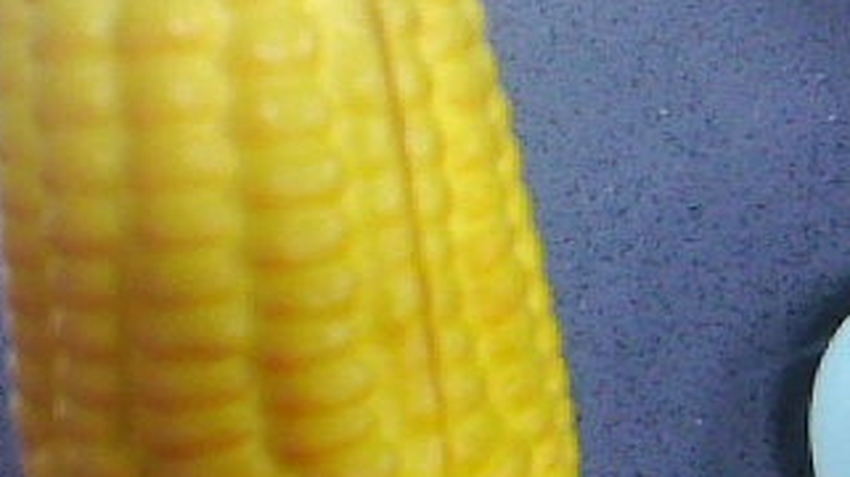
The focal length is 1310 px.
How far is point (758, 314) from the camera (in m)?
0.521
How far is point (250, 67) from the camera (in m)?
0.084
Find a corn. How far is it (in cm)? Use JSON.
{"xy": [295, 420], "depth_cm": 8.7}
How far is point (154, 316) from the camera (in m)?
0.086
